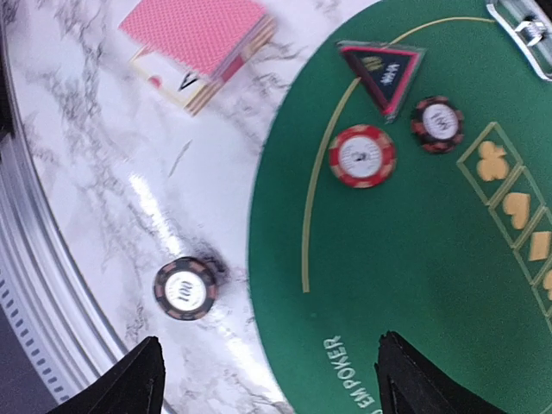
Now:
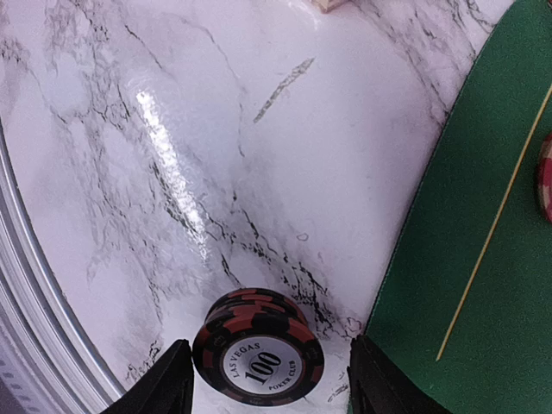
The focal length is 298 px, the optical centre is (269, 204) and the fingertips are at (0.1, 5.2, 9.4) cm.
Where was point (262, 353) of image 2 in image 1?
[183, 282]
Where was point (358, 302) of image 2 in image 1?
[238, 256]
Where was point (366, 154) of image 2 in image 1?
[223, 179]
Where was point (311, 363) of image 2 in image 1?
[205, 284]
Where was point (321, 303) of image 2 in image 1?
[217, 260]
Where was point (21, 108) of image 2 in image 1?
[58, 186]
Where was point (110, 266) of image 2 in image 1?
[113, 261]
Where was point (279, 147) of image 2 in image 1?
[182, 185]
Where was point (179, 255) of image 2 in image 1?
[146, 247]
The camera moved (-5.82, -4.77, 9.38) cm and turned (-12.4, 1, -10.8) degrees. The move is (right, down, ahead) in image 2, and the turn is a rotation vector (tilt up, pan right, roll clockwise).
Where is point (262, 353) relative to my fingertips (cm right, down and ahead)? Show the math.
In image 1: (183, 282)
Lens distortion: noticeable, but triangulation still works here
With the camera's turn undone = (183, 282) rotated by (12.4, -1, 10.8) degrees = (173, 199)
Parallax in y = 199 - 353 = -154 px
Pixels from centre = 199 - 204 = -5 px
Depth = (focal length · move down - pixels from centre · move ahead) / parallax = (298 · (-4.77) - (-5) · 9.38) / (-154) = (-1421.46 - (-46.9)) / (-154) = -1374.56 / (-154) = 8.9 cm
Right of the camera ≈ -0.2 cm
Down from the camera ≈ 4.9 cm
Offset = (right, down, depth) - fingertips = (-0.2, 4.9, 8.9) - (0.1, 5.2, 9.4) = (-0.3, -0.3, -0.5) cm
Would the fingertips close on that exact spot? yes
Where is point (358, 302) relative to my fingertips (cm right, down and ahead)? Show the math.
In image 1: (238, 256)
Lens distortion: small
With the camera's turn undone = (238, 256) rotated by (12.4, -1, 10.8) degrees = (230, 184)
Parallax in x = 230 - 358 = -128 px
Pixels from centre = 230 - 269 = -39 px
Depth = (focal length · move right - pixels from centre · move ahead) / parallax = (298 · (-5.82) - (-39) · 9.38) / (-128) = (-1734.36 - (-365.82)) / (-128) = -1368.54 / (-128) = 10.7 cm
Right of the camera ≈ 3.4 cm
Down from the camera ≈ 3.7 cm
Offset = (right, down, depth) - fingertips = (3.4, 3.7, 10.7) - (0.1, 5.2, 9.4) = (3.3, -1.5, 1.3) cm
Would the fingertips close on that exact spot? no
